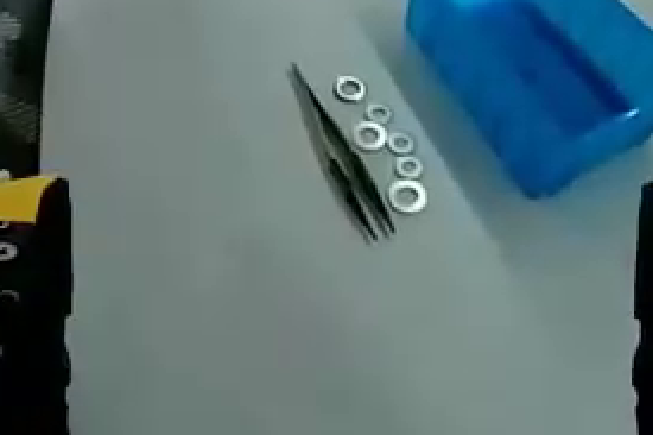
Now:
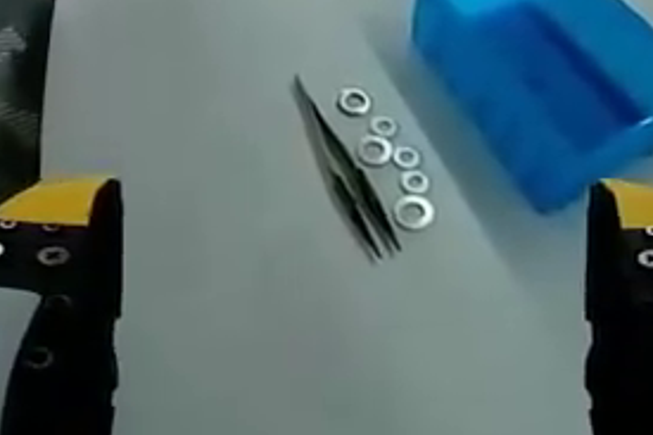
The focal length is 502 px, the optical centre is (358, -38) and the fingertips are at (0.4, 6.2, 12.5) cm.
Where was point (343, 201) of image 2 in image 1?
[340, 185]
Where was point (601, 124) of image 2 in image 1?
[591, 115]
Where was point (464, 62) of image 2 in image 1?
[457, 53]
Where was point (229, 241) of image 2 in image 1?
[225, 225]
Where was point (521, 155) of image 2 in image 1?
[512, 143]
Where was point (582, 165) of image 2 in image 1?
[572, 153]
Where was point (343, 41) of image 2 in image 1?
[338, 30]
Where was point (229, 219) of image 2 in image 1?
[225, 204]
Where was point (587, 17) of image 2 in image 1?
[578, 12]
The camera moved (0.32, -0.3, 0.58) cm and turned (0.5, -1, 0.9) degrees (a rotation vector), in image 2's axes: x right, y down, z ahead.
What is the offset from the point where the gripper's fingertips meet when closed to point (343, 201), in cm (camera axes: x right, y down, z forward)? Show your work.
Same point in image 1: (340, 185)
Lens distortion: too large to triangulate
Estimated depth ≈ 22.7 cm
Right of the camera ≈ -0.7 cm
Down from the camera ≈ 11.8 cm
Offset = (right, down, depth) - fingertips = (-0.7, 11.8, 22.7) - (0.4, 6.2, 12.5) = (-1.1, 5.6, 10.2) cm
Between the fingers? no
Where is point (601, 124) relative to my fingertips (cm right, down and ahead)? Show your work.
Same point in image 1: (591, 115)
Lens distortion: too large to triangulate
Estimated depth ≈ 27.2 cm
Right of the camera ≈ 15.0 cm
Down from the camera ≈ 10.0 cm
Offset = (right, down, depth) - fingertips = (15.0, 10.0, 27.2) - (0.4, 6.2, 12.5) = (14.6, 3.8, 14.7) cm
Between the fingers? no
